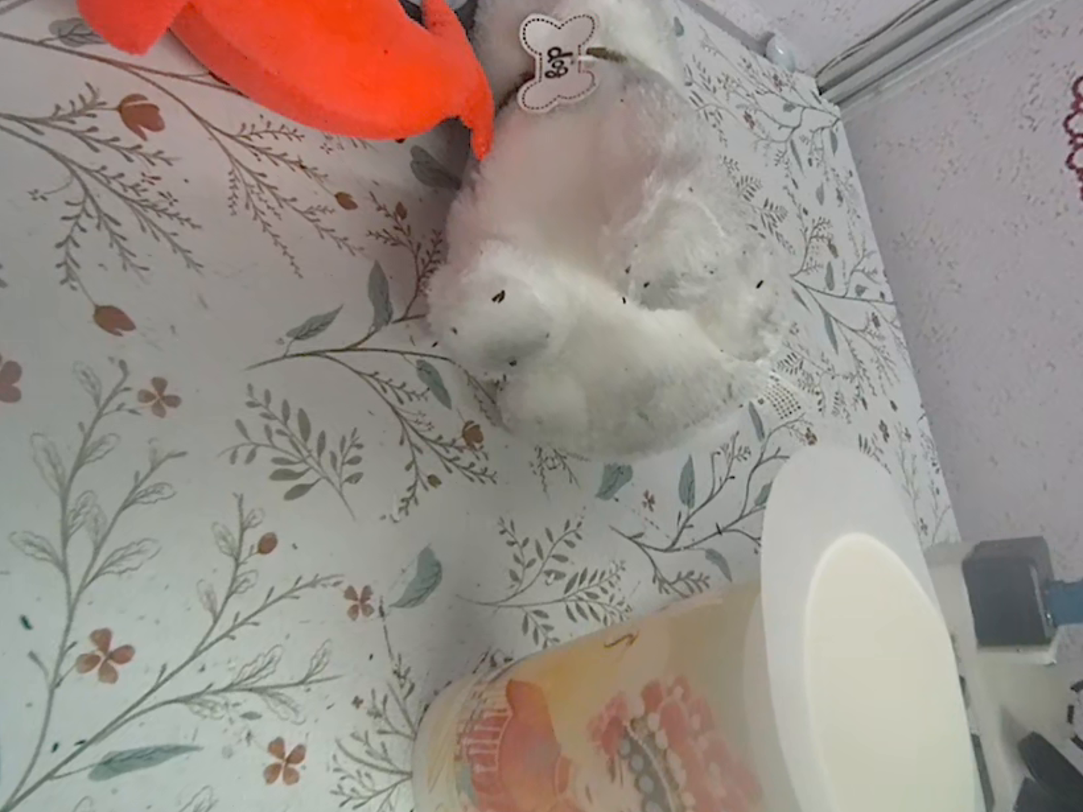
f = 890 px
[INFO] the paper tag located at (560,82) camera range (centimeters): 36
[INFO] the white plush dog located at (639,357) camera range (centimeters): 36
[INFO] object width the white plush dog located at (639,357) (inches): 4
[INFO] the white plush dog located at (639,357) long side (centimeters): 20
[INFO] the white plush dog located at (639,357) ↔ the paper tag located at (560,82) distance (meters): 0.11
